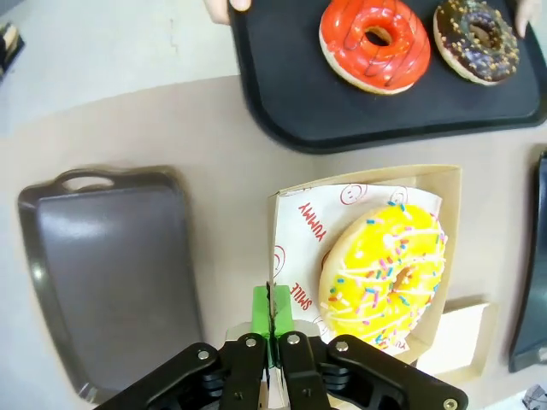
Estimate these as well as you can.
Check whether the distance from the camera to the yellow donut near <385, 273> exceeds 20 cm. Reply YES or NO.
NO
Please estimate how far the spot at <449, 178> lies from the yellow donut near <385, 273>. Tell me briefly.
About 8.0 cm, straight-line.
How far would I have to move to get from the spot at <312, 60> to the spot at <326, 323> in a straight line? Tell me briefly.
Looks like 28.9 cm.
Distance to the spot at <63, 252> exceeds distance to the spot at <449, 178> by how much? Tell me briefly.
20.6 cm farther.
